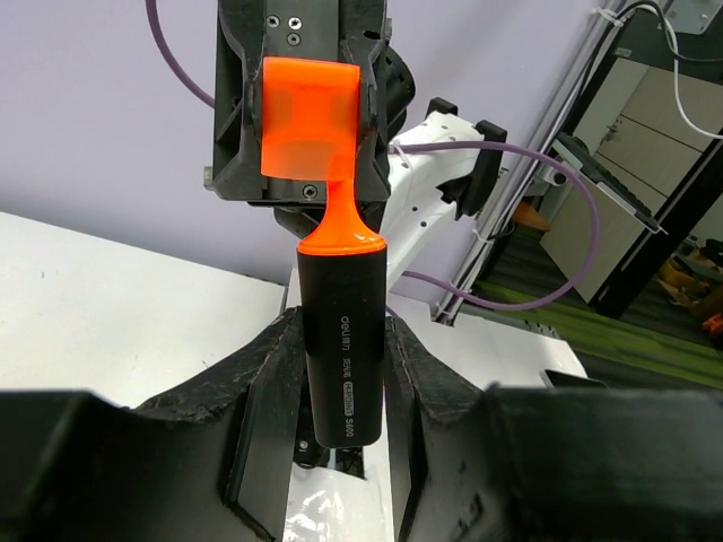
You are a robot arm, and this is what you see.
Tell me which of the spot at pixel <558, 117> and the spot at pixel <441, 444> is more distant from the lens. spot at pixel <558, 117>
Is the camera more than 2m away from the spot at pixel <575, 203>? Yes.
distance camera the spot at pixel <462, 78>
Report lengths in m. Roughly is fine. 0.64
Which one is closer up, the spot at pixel <182, 158> or the spot at pixel <644, 198>? spot at pixel <182, 158>
distance from the spot at pixel <644, 198> to the spot at pixel <182, 158>? Report lengths in m. Roughly is fine. 3.16
What's the camera depth reading for the spot at pixel <185, 321>? Report lengths in m. Roughly is fine. 0.64
